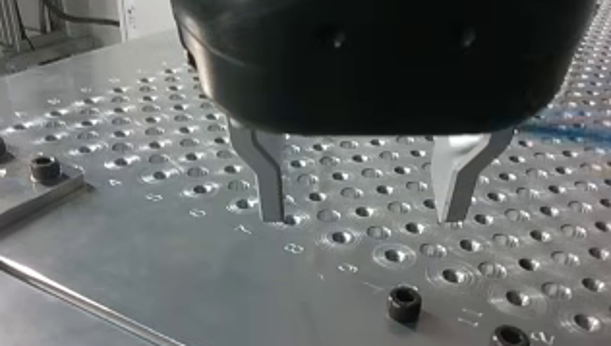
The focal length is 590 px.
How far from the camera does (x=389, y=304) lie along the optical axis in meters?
0.169

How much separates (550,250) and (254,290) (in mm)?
104

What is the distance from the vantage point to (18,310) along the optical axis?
6.44 inches

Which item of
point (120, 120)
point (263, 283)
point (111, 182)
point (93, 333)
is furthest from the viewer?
point (120, 120)

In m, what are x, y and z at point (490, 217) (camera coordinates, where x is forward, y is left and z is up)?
(0.220, -0.070, -0.017)

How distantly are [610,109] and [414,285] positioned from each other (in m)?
0.215

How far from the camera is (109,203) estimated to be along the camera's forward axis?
215 mm

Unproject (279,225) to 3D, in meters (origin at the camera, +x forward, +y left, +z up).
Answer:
(0.207, 0.009, -0.018)

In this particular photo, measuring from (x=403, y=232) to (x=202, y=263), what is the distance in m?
0.071

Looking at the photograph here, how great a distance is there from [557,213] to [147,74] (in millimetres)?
231

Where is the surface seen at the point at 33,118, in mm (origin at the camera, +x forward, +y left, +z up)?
(277, 126, 25)

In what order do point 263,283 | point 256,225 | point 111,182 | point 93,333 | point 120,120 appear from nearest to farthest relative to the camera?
1. point 93,333
2. point 263,283
3. point 256,225
4. point 111,182
5. point 120,120

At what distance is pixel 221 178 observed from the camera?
236 mm

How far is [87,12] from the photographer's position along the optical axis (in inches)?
80.65

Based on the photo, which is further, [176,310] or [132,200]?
[132,200]

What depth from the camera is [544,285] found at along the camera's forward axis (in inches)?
7.26

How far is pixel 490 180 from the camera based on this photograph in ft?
0.807

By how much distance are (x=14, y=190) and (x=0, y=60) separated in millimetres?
1892

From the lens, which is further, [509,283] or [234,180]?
[234,180]

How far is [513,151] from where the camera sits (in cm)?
27.2

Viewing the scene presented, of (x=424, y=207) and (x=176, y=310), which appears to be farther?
(x=424, y=207)

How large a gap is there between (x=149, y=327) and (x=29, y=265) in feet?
0.159

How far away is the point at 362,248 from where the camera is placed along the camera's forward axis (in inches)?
7.79
